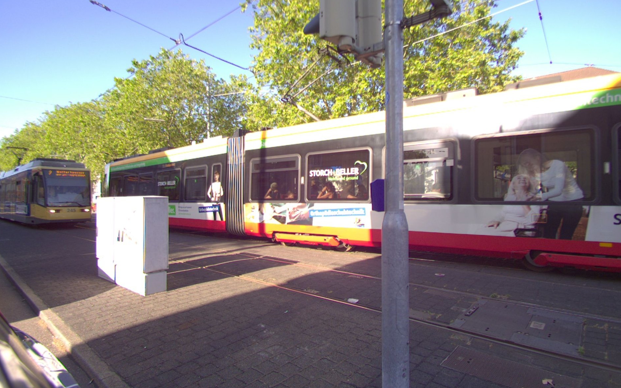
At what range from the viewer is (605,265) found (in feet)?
17.0

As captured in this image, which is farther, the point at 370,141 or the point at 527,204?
the point at 370,141

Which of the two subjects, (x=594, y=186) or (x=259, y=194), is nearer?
(x=594, y=186)

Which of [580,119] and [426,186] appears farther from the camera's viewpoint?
[426,186]

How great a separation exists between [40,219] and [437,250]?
17.5 metres

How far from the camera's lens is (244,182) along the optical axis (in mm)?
9883

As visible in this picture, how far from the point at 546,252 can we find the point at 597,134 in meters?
3.18

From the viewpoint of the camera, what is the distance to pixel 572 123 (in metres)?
5.50

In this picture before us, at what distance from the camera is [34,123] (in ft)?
211

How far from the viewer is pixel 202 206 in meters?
11.2

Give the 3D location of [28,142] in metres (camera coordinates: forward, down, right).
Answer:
(59.20, -9.03, -51.20)

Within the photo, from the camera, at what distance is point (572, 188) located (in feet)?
18.1

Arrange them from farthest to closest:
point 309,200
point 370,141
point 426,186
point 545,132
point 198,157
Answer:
point 198,157 → point 426,186 → point 309,200 → point 370,141 → point 545,132

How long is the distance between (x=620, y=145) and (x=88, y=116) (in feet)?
167

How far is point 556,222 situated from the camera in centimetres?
558

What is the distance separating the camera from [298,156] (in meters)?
8.78

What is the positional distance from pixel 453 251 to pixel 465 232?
0.47m

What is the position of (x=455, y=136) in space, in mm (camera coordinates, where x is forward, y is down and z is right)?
(6572, -1096, 2872)

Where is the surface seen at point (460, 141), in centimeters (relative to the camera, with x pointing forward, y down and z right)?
(653, -101, 295)

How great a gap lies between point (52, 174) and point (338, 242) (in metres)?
15.8

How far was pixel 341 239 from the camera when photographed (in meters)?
7.87

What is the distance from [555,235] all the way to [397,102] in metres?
5.33

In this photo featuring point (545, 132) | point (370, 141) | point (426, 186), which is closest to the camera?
point (545, 132)
